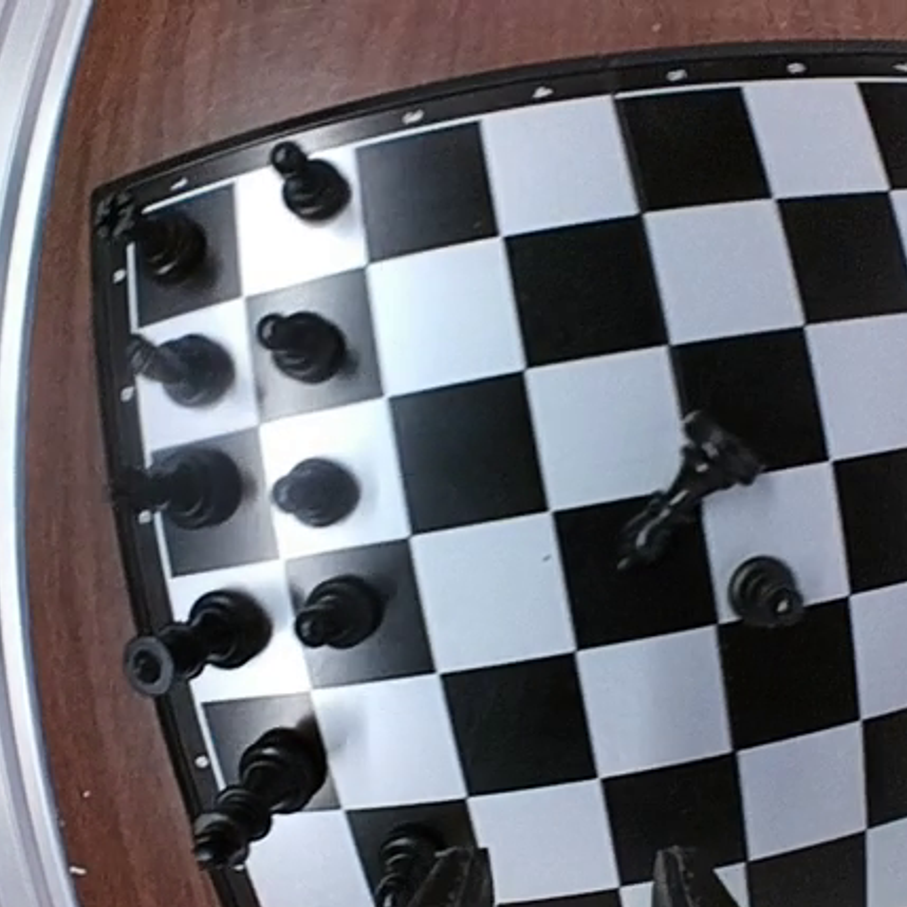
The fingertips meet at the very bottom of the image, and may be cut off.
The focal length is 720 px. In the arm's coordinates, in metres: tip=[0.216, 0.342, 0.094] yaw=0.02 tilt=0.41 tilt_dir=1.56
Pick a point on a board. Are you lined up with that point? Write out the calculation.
Board: pixel (842, 252)
Spot straight below the gripper: (567, 741)
Offset right in the image: about 0.067 m
Offset up in the image: about 0.113 m
Image right, in the arm's axes = (cos(yaw), sin(yaw)) = (cos(0.02), sin(0.02)) = (1.000, 0.020)
Image up, in the arm's axes = (-sin(yaw), cos(yaw)) = (-0.020, 1.000)
Move = offset right * image right + offset up * image up = 0.067 * (1.000, 0.020) + 0.113 * (-0.020, 1.000) = (0.065, 0.114) m
Target = tip + move = (0.216, 0.342) + (0.065, 0.114) = (0.281, 0.456) m
Length of the move = sqrt(0.065^2 + 0.114^2) = 0.131 m
Lined up (within 0.02 m)? 0.131 >= 0.02, so no
